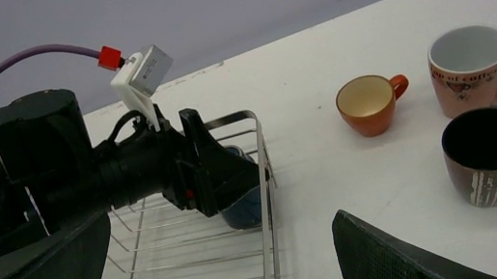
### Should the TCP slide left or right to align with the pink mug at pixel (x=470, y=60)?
right

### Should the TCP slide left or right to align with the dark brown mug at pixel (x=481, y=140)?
right

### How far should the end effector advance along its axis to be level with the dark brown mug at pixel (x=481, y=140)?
6.3 inches

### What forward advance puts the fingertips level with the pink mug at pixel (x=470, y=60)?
9.8 inches

